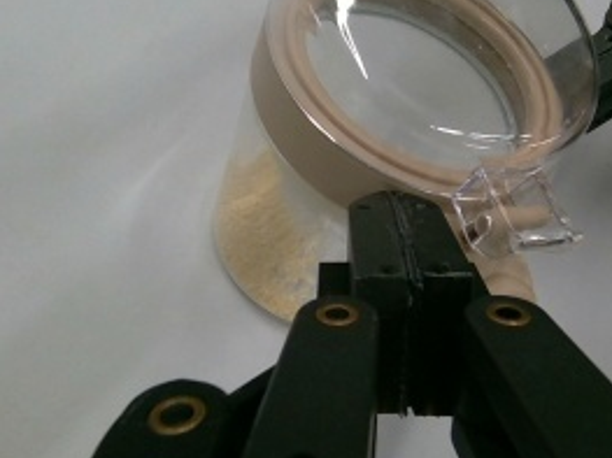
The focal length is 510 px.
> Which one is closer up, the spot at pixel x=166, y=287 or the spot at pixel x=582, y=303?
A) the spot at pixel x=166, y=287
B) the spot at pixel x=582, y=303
A) the spot at pixel x=166, y=287
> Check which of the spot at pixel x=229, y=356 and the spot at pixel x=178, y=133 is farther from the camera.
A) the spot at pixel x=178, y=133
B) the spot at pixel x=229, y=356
A) the spot at pixel x=178, y=133
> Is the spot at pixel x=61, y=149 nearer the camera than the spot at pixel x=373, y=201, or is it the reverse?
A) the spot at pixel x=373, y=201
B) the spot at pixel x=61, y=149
A) the spot at pixel x=373, y=201
